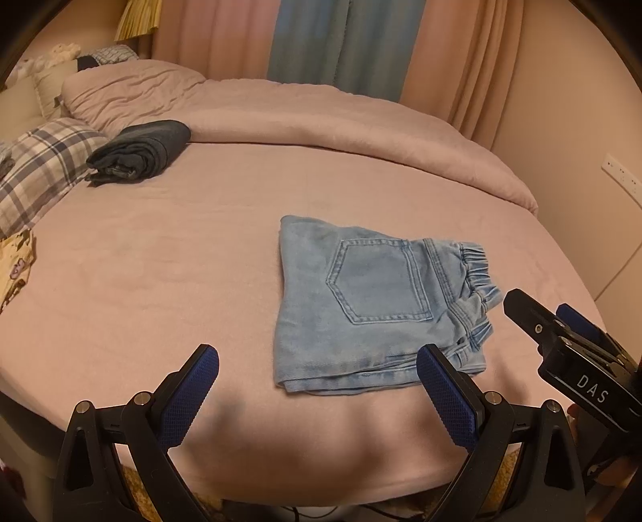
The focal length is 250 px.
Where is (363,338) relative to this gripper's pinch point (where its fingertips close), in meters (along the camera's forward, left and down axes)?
(0.072, -0.037, 0.021)

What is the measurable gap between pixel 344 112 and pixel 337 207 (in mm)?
530

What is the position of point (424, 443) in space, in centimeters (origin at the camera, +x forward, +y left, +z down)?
(16.3, -9.1, 14.8)

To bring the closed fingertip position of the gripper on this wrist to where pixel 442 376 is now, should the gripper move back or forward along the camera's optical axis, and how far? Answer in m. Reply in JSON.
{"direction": "back", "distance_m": 0.053}

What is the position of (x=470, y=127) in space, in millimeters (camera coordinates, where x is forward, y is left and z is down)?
(1147, -944, -919)

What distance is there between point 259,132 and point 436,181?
489 millimetres

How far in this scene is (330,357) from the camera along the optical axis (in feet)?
0.623

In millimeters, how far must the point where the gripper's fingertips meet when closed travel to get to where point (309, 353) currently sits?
68

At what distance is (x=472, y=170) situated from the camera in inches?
24.07

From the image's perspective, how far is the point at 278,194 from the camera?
401 mm

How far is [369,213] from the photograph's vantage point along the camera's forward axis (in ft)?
1.316

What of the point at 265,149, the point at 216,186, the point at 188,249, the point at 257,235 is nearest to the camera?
the point at 188,249

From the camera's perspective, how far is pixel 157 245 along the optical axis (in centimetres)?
27.5

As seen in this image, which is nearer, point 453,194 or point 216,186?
point 216,186

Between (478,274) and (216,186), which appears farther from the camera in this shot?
(216,186)

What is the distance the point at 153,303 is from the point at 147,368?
75mm

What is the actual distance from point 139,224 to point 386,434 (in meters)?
0.413

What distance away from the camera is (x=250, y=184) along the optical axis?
0.413 meters

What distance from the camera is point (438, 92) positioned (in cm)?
104.4

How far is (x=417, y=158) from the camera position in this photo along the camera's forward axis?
0.599 meters

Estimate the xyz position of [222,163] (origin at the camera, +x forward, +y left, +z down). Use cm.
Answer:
(47.0, 21.4, -23.8)

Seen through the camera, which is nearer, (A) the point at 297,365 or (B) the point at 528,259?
(A) the point at 297,365

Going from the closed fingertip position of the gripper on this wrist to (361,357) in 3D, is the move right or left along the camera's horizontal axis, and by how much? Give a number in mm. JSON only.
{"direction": "right", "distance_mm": 33}

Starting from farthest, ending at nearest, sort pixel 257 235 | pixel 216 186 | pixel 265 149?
pixel 265 149 → pixel 216 186 → pixel 257 235

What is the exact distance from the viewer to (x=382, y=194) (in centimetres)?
46.0

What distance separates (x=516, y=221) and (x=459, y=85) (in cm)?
107.8

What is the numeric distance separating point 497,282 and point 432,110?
4.379 feet
